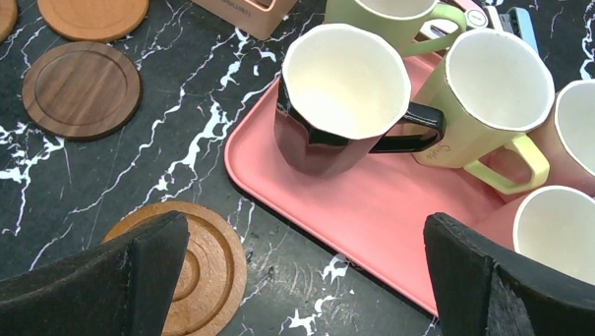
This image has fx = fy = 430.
how far away is the pink rectangular tray seen at column 371, row 215 from the camera in this shot
Use a full sentence.
=> The camera is separated from the pink rectangular tray seen at column 371, row 215 by 0.357 m.
Point column 585, row 272 vs point column 112, row 85, which is nearer the lens? Use a full sentence.
=> Comparing how far point column 585, row 272 and point column 112, row 85 are from the camera, the nearer is point column 585, row 272.
Point column 495, row 134 or point column 154, row 243: which one is nearer the camera? Use a full sentence.
=> Measured from the camera, the closer of point column 495, row 134 and point column 154, row 243 is point column 154, row 243.
What depth does the camera see point column 55, row 266 at? Use a full sentence.
=> Relative to the camera, point column 55, row 266 sits at a depth of 0.096 m.
I need to know if point column 196, row 308 is closer than 0.1 m to the camera.
=> nope
Does point column 105, row 118 lie beyond 0.2 m of the camera?
=> yep
